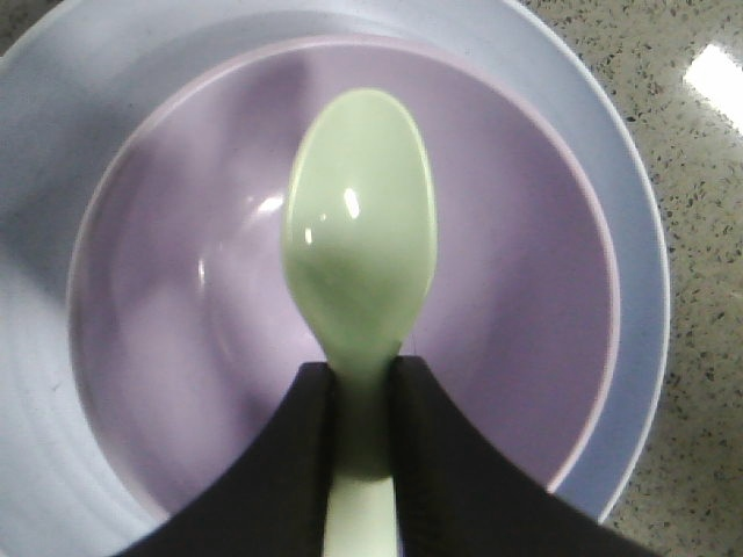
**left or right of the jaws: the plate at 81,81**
Left.

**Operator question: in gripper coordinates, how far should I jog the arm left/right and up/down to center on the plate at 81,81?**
8 cm left / 6 cm up.

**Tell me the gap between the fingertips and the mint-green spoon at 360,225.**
4 cm.

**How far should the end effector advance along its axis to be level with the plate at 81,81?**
7 cm.

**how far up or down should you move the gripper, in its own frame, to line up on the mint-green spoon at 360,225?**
3 cm up.

